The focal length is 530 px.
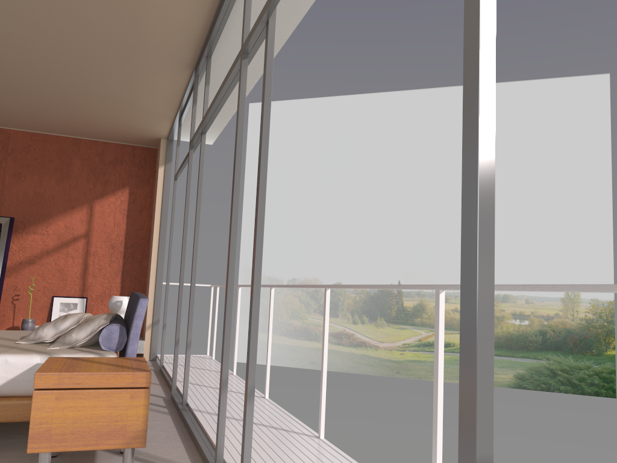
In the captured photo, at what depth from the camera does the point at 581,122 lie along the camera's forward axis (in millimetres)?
21583

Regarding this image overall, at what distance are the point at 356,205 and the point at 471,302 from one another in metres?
23.5

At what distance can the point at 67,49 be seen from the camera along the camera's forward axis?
495 centimetres

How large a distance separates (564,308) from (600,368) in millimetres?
2520

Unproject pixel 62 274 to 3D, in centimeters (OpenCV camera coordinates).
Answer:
(-352, 62, 764)

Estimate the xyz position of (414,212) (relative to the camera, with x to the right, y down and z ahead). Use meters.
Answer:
(4.63, -0.83, 23.38)

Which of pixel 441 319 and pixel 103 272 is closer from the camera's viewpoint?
pixel 441 319

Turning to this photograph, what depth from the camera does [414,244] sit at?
23194mm

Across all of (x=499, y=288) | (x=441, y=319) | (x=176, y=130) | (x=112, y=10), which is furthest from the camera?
(x=176, y=130)

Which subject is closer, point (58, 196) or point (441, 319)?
point (441, 319)

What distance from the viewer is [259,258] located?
256cm

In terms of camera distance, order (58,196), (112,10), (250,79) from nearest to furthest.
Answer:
(112,10)
(250,79)
(58,196)

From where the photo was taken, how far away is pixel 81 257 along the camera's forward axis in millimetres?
7752

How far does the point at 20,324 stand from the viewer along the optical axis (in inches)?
291

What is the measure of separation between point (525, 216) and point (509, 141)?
10.5ft

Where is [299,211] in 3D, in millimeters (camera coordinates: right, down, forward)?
(-412, -922, 25168)

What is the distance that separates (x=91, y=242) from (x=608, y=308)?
1954cm

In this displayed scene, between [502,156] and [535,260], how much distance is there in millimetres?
4507

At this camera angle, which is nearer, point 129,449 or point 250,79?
point 129,449

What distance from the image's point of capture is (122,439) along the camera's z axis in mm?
2766

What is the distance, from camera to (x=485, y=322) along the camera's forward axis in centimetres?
92

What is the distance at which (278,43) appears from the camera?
4632 millimetres

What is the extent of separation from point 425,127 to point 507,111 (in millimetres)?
3436
